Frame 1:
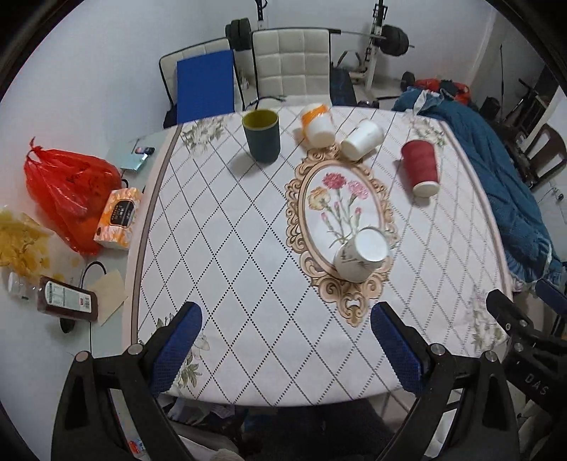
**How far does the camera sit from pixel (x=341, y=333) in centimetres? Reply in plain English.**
Pixel (x=341, y=333) is at a depth of 32.2 cm.

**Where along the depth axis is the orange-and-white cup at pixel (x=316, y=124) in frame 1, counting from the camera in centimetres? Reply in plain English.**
The picture puts the orange-and-white cup at pixel (x=316, y=124) in frame 1 at a depth of 41.4 cm.

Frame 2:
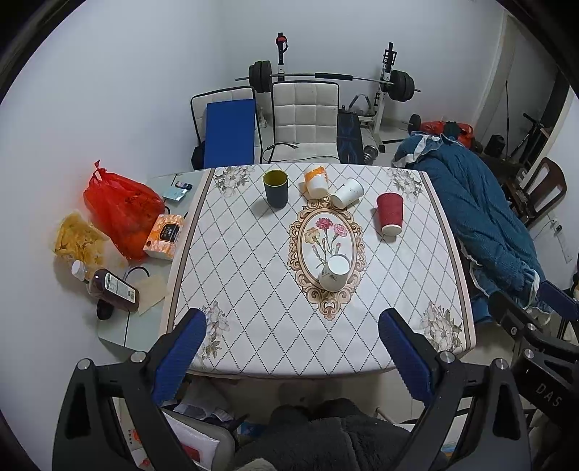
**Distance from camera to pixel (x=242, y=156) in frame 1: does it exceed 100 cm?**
No.

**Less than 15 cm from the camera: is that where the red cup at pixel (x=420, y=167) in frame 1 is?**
No.

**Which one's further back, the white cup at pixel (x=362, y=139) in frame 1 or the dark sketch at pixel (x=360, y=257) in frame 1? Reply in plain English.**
Between the dark sketch at pixel (x=360, y=257) in frame 1 and the white cup at pixel (x=362, y=139) in frame 1, the one that lies farther from the camera is the white cup.

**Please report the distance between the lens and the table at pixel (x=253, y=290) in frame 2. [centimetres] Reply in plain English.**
The table at pixel (x=253, y=290) in frame 2 appears at a camera distance of 55.9 cm.

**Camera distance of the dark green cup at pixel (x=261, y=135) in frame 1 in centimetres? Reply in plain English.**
The picture puts the dark green cup at pixel (x=261, y=135) in frame 1 at a depth of 37.2 cm.

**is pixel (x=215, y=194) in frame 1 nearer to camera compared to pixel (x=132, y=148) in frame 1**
Yes.

